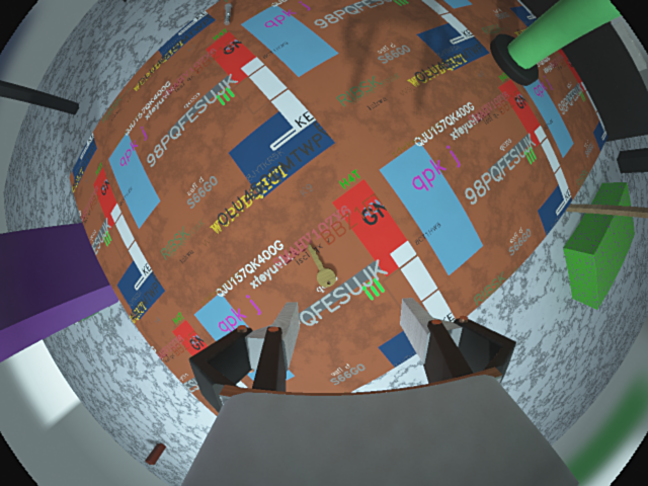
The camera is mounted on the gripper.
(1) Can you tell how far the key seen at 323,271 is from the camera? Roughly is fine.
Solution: about 247 mm
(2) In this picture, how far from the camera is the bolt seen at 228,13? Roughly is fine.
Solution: about 198 mm
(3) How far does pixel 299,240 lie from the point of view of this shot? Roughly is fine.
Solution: about 247 mm
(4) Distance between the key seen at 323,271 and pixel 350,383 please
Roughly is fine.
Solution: about 161 mm
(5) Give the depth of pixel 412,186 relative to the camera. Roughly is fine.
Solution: about 234 mm
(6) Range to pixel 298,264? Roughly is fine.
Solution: about 251 mm
